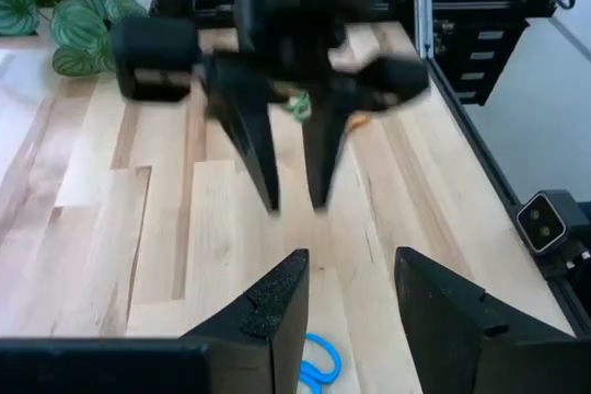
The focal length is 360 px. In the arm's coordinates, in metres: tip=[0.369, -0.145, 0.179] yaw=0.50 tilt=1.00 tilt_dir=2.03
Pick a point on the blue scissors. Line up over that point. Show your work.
Blue scissors: pixel (313, 378)
Spot straight below the gripper: (320, 382)
Gap right in the image ≈ -0.005 m
Gap up in the image ≈ 0.003 m
Image right, in the arm's axes = (cos(yaw), sin(yaw)) = (cos(0.50), sin(0.50)) = (0.878, 0.479)
Image up, in the arm's axes = (-sin(yaw), cos(yaw)) = (-0.479, 0.878)
Move = gap right · image right + gap up · image up = -0.005 · (0.878, 0.479) + 0.003 · (-0.479, 0.878) = (-0.006, 0.000) m
Target = tip + move = (0.369, -0.145) + (-0.006, 0.000) = (0.363, -0.145) m
Distance to move = √((-0.006)² + 0.000²) = 0.006 m
Lined up before moving (within 0.02 m)? 0.006 < 0.02, so yes
